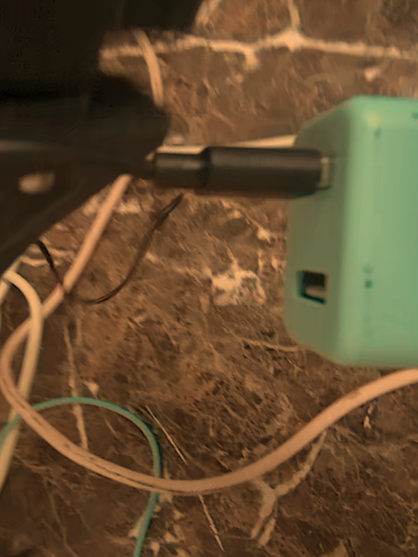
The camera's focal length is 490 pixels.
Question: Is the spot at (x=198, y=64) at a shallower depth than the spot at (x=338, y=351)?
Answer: no

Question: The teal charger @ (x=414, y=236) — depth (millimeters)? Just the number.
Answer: 73

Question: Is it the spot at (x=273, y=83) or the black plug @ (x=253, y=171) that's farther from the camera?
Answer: spot at (x=273, y=83)

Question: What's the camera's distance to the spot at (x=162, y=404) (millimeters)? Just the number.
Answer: 309

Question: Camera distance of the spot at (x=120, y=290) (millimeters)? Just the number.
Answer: 331

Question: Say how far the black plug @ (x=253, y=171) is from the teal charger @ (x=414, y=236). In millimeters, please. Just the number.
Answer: 24

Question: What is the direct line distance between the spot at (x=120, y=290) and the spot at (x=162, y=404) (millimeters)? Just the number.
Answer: 78

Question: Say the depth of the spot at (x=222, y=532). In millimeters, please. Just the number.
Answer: 284

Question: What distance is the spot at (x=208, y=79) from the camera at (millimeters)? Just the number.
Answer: 331

